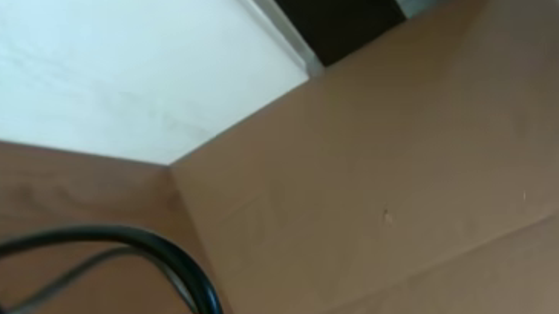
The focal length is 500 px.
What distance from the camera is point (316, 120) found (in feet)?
3.234

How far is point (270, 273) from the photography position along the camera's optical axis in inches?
38.83

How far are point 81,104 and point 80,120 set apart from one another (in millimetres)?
46

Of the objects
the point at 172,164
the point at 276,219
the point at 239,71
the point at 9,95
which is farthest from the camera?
the point at 172,164

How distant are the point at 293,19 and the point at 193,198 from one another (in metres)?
0.417

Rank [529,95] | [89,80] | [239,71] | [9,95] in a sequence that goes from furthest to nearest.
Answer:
[529,95] > [239,71] > [89,80] > [9,95]

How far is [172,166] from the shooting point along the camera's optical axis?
1069mm

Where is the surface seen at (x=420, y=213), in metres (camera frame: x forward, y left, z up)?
(0.913, -0.245, -0.101)

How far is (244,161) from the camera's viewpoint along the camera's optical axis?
1.022 metres

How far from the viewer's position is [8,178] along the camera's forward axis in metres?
0.599

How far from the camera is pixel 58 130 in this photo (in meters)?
0.683

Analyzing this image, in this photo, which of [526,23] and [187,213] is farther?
[187,213]

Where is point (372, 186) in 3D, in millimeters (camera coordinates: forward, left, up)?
(941, -168, -54)

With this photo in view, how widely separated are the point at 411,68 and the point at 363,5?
0.536ft

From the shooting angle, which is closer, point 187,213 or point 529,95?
point 529,95

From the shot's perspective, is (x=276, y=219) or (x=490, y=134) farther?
(x=276, y=219)

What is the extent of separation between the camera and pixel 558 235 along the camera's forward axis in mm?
846

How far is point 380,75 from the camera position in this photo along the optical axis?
957 millimetres

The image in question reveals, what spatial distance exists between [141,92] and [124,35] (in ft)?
0.515

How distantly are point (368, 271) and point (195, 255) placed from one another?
0.333 m

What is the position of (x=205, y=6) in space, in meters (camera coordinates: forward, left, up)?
(0.589, 0.089, 0.178)

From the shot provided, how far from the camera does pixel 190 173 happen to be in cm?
105.5

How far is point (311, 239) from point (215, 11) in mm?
511
